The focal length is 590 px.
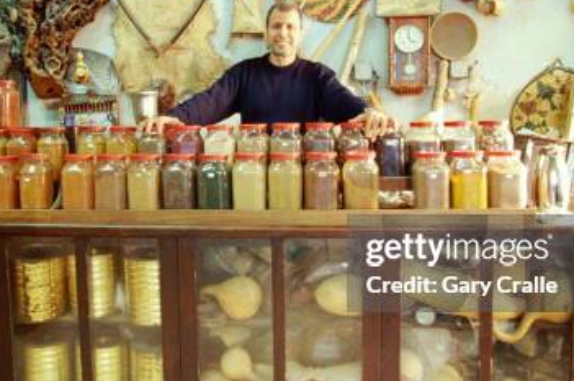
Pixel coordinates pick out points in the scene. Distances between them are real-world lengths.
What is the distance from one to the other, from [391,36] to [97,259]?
2.45m

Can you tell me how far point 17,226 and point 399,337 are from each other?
1412mm

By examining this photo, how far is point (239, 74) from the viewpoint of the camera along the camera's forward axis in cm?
299

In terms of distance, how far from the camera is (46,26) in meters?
3.66

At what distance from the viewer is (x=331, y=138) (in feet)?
7.10

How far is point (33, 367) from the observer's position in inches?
86.9

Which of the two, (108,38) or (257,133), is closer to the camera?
(257,133)

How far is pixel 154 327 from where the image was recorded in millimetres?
2203

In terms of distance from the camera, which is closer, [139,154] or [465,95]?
[139,154]

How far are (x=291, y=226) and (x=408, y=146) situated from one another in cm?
54

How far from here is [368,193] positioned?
6.76 feet

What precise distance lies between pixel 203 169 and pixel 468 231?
37.0 inches

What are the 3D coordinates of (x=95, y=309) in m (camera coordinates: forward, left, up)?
(2.18, 0.71, -0.44)

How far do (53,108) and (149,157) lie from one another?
2.21m

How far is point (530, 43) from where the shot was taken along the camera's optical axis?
3843mm

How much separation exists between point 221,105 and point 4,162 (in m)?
1.13

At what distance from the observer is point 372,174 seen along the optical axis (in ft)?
6.71

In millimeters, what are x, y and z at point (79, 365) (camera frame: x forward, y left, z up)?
(2237, 784, -657)

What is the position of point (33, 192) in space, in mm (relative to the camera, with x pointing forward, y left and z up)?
(2135, 933, -6)

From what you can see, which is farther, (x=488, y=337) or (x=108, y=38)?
(x=108, y=38)

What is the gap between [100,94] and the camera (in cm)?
380
